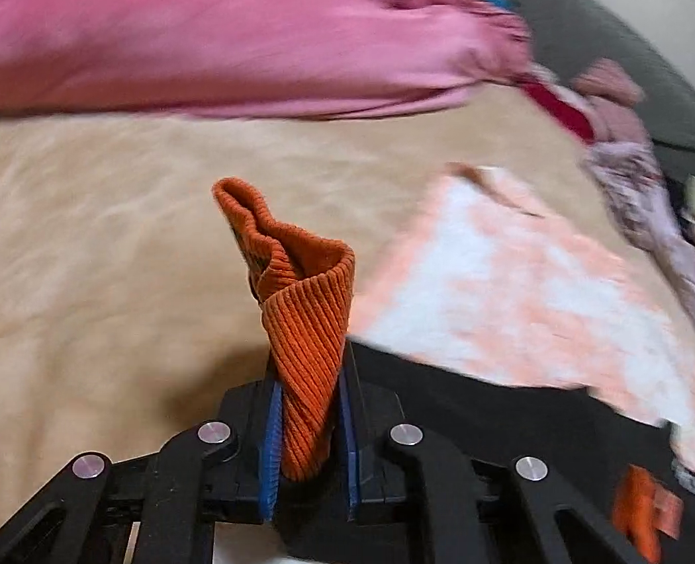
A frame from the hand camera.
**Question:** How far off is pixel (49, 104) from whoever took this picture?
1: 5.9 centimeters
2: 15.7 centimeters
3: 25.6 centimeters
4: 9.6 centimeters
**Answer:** 3

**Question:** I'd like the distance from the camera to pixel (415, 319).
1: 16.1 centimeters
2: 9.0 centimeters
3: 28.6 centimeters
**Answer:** 3

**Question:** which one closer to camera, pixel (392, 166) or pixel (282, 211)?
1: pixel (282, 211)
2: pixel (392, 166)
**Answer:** 1

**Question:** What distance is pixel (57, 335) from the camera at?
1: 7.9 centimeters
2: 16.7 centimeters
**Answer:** 2

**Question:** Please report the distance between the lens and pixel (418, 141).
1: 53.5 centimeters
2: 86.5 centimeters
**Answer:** 1

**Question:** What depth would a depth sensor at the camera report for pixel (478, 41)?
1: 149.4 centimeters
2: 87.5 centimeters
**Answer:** 2

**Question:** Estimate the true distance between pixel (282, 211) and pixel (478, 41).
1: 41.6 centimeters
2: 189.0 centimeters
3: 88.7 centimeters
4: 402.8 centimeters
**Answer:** 3

